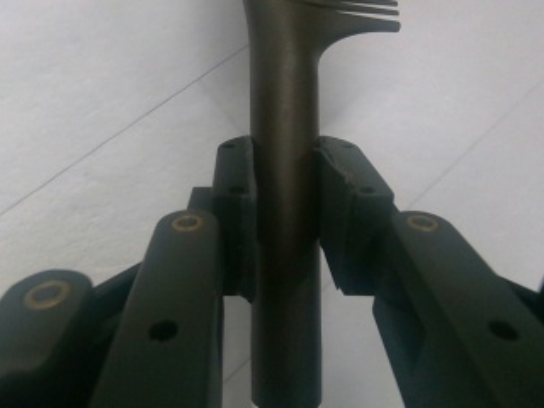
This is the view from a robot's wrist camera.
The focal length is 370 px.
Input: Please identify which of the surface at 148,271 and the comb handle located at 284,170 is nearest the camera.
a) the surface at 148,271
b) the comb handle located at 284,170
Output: a
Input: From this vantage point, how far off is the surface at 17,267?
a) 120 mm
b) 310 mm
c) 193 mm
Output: a
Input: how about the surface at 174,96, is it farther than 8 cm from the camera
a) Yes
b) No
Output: a
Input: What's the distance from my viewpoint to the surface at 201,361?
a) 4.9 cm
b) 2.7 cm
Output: a
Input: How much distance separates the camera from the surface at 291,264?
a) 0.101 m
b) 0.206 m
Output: a
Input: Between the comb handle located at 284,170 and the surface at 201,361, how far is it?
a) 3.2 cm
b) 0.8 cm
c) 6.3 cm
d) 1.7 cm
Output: c
